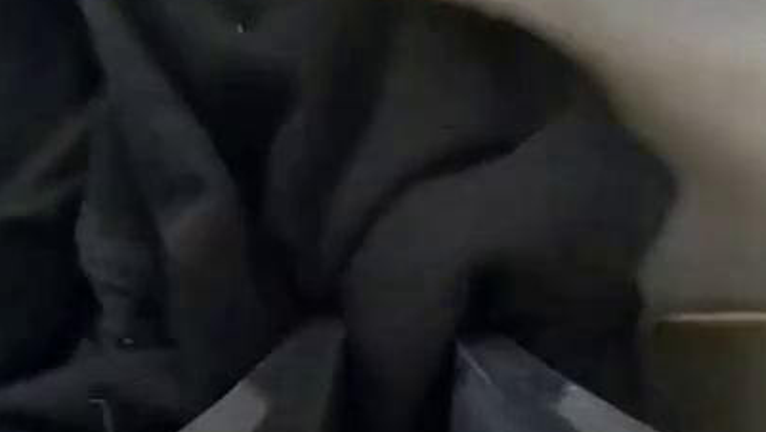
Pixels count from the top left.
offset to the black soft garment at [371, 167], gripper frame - 0.4 cm to the left; 3.0 cm up; 0.2 cm forward
